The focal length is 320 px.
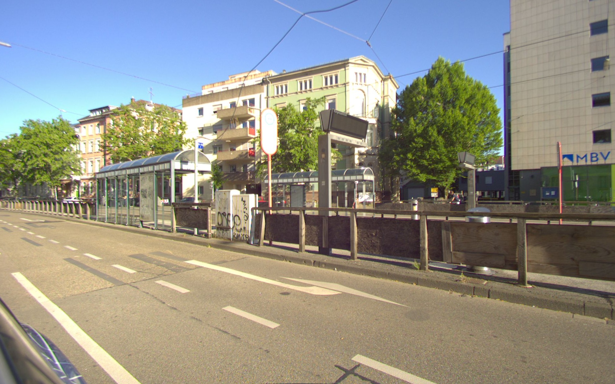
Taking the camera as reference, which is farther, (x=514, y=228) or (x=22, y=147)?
(x=22, y=147)

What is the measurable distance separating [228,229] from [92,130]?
2478 inches

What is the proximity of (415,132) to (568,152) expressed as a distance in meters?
15.0

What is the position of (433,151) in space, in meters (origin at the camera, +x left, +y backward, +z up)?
(-11.59, -28.40, 3.43)

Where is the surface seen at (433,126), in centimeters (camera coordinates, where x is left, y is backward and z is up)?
(-1154, -2827, 555)

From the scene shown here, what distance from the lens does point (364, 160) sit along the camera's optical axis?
3452 cm

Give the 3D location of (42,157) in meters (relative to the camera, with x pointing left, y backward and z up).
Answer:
(41.93, -51.39, 5.22)

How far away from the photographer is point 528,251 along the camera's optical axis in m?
4.46

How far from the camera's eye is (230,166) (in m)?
43.5

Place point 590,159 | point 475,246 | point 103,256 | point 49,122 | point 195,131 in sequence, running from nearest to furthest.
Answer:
point 475,246
point 103,256
point 590,159
point 195,131
point 49,122

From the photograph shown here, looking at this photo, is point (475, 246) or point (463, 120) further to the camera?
point (463, 120)

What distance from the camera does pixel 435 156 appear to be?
94.5 ft

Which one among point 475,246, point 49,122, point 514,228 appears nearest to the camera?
point 514,228

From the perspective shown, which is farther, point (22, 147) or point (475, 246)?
point (22, 147)

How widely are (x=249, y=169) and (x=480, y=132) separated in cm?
2669

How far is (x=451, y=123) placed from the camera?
27864mm

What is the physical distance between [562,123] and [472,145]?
10.6 m

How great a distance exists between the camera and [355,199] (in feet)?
66.0

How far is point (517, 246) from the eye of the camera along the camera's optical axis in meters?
4.66

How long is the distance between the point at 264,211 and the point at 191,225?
3538 mm

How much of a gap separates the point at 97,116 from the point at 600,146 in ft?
237

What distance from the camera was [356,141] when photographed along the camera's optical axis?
7933mm

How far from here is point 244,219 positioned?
347 inches
